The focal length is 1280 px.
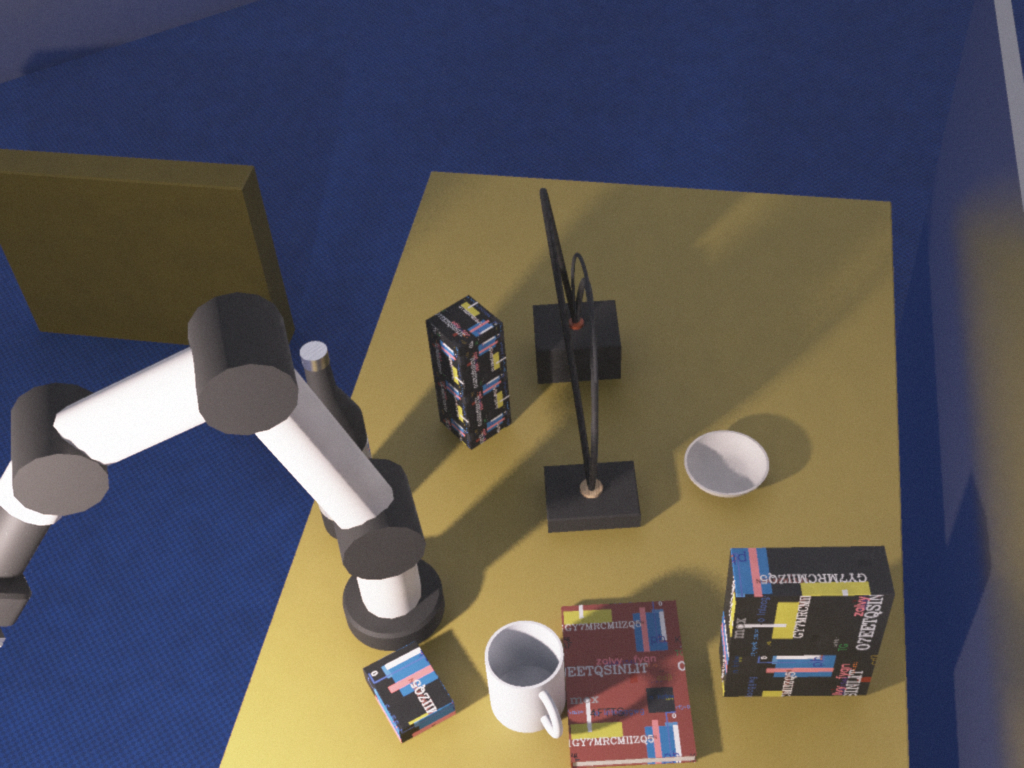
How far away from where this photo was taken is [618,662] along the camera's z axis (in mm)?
1443

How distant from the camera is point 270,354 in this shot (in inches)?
44.92

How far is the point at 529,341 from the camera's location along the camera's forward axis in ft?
5.975

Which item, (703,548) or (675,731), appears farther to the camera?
(703,548)

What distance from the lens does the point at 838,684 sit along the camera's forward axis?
1398 mm

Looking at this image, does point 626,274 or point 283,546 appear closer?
point 626,274

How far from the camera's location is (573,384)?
1.575 m

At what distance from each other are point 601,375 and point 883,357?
0.389m

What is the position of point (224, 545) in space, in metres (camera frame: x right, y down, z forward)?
(-0.605, 0.340, 2.697)

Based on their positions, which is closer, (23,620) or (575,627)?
(575,627)

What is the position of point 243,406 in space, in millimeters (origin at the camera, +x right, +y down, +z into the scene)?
(-242, 20, 1155)

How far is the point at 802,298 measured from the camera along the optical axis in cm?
185.0

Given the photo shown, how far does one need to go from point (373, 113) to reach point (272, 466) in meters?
1.330

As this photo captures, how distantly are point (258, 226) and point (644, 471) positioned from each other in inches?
57.42

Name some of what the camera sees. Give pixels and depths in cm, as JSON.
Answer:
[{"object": "box", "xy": [409, 691], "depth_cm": 141.8}, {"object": "book", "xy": [626, 685], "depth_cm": 142.3}]

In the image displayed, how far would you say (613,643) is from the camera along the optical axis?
4.791ft

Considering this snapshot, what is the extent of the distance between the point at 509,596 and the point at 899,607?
45.5 cm

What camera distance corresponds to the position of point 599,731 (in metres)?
1.387
